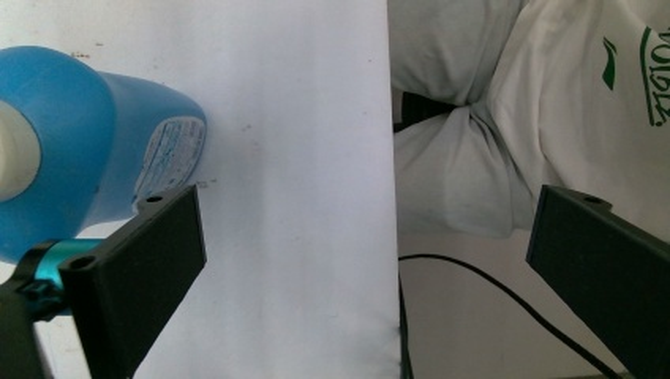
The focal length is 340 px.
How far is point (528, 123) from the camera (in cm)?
38.6
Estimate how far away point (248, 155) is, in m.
0.281
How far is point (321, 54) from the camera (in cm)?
27.8
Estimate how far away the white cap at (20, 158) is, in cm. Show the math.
Real size ≈ 2.4 cm
Opposite edges: (20, 114), (20, 193)
Apparent size = 193 - 114 = 79 px
Distance = focal length * real size / apparent size = 340 * 2.4 / 79 = 10.3 cm
